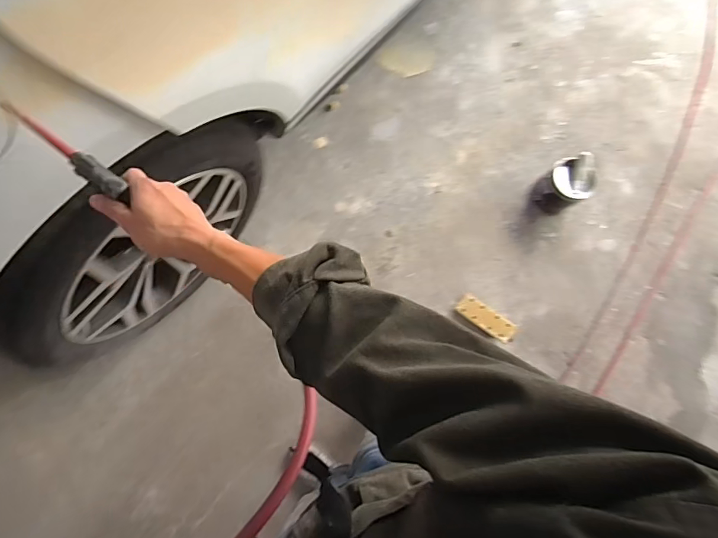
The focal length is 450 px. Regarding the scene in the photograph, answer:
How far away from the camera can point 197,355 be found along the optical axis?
1.448m

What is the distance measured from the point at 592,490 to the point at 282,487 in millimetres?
337

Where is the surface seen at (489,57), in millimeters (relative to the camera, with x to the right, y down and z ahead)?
(477, -776, 1668)

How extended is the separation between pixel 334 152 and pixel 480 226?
1.930ft

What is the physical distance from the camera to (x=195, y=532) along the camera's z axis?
131.5 centimetres

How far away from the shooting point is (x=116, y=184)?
1.518 ft

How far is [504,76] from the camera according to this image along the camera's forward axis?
5.612ft

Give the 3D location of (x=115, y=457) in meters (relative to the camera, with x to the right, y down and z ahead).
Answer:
(-0.726, 0.564, 1.346)

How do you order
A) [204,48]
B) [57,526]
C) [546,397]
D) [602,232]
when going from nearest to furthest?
[546,397]
[204,48]
[57,526]
[602,232]

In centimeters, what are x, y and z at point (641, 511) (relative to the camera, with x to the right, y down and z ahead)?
(12.3, 10.5, 19.9)

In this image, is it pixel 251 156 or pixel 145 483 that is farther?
pixel 145 483

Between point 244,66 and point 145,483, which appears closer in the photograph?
point 244,66

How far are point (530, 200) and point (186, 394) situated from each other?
131.4 centimetres

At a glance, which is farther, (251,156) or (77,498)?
(77,498)

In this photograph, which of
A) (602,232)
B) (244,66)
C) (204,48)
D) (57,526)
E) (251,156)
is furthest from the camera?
(602,232)

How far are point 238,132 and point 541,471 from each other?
97.5 centimetres

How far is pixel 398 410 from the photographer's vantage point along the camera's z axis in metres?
0.324

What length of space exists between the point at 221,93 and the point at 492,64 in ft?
3.952

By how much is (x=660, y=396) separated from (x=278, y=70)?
153.4 centimetres

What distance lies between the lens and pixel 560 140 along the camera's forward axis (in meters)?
1.659

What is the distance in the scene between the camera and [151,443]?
1367 mm

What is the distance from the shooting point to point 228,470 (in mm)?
1375

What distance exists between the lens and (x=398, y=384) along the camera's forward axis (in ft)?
1.030
